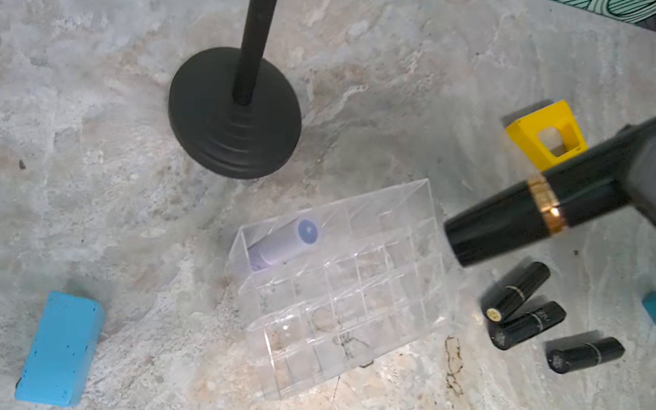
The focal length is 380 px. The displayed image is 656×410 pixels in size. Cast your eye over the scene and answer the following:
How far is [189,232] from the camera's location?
0.910ft

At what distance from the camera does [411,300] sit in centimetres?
33.3

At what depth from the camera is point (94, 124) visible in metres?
0.281

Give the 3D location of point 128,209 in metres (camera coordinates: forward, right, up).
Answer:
(0.266, -0.146, -0.003)

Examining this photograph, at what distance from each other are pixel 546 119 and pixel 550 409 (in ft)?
0.967

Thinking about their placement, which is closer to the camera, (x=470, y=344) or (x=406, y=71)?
(x=470, y=344)

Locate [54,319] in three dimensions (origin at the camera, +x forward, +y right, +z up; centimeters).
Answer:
(19.4, -15.6, -6.0)

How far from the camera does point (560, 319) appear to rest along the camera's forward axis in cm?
36.8

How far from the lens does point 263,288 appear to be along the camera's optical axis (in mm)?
281

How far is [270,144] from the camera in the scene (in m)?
0.320

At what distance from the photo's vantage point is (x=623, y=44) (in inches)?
25.89

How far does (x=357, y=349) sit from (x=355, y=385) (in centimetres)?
2.5

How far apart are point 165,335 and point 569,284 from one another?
1.297 ft

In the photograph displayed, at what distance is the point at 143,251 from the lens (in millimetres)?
258

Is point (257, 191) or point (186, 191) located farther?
point (257, 191)

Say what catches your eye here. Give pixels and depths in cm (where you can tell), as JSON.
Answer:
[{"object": "pale lavender lipstick", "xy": [285, 245]}, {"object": "light blue block", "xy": [61, 350], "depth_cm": 19.0}, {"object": "clear organizer", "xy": [340, 294]}]

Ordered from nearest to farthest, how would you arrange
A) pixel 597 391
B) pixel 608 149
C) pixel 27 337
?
pixel 608 149 < pixel 27 337 < pixel 597 391
